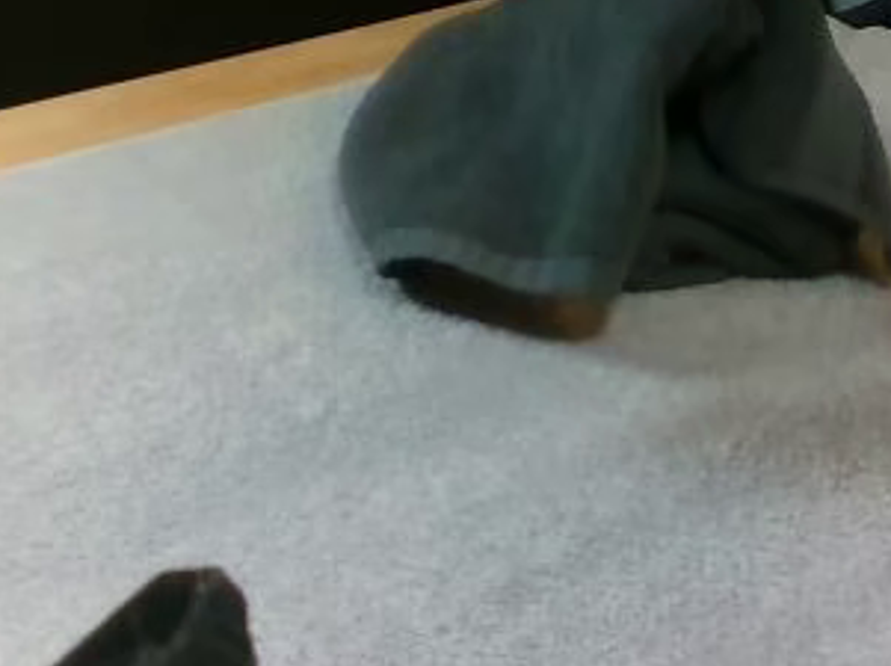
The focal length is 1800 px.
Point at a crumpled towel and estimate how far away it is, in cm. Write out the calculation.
Position in the image: (623, 128)
Edge pixels: (354, 232), (854, 78)
Apparent size = √((854 − 354)² + (232 − 78)²) = 523 px
True size ≈ 20.8 cm
Distance from the camera = focal length × true size ÷ apparent size = 1800 × 20.8 ÷ 523 = 71.6 cm
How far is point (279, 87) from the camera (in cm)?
82.4
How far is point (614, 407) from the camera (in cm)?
62.4
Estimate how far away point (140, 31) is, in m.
1.263
